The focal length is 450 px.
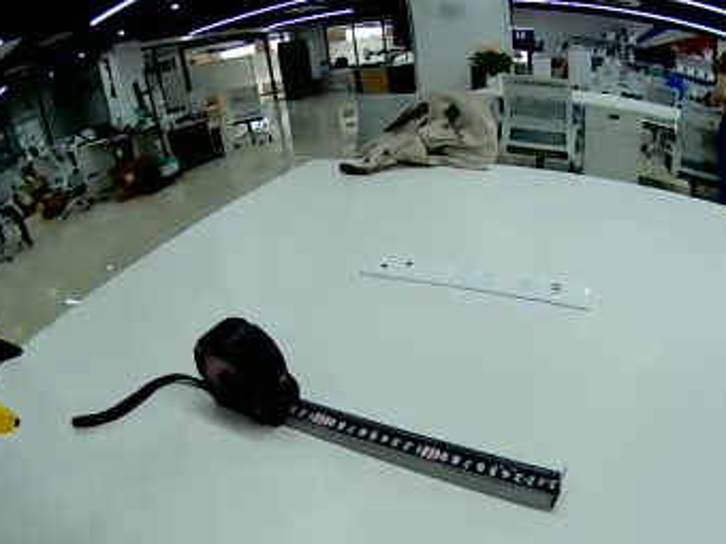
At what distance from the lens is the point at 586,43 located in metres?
5.005

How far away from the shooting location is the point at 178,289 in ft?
2.105

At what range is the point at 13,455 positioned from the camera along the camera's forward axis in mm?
356

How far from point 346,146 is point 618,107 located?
107.69 inches

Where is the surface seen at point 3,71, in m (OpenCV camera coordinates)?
(-4.715, -3.060, 4.264)

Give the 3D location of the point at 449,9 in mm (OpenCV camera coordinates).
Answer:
(1142, -3479, 5129)

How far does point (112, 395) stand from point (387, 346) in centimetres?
31.2

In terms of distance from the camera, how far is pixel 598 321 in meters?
0.466

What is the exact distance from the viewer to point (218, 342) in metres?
0.360

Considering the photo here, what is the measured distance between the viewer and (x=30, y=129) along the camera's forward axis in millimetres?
4755

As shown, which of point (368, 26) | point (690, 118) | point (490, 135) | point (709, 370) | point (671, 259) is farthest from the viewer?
point (368, 26)

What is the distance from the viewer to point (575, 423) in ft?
1.116

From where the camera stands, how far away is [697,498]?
0.821ft

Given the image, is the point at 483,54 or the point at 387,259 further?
the point at 483,54

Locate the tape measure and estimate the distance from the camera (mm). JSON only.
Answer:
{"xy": [246, 368], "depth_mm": 354}

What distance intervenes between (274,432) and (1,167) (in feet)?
20.888

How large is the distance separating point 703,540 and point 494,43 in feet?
19.776

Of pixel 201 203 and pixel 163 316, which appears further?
pixel 201 203
